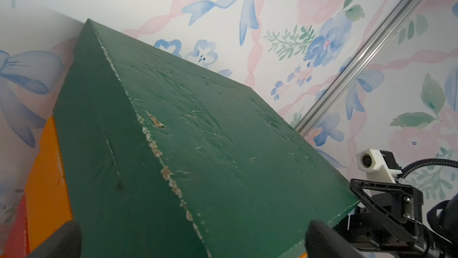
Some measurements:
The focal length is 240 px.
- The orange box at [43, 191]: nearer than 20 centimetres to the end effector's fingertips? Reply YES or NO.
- NO.
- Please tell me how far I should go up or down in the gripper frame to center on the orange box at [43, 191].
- The gripper should go 11.6 centimetres down.
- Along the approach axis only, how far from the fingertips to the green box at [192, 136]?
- Around 7.8 centimetres forward.
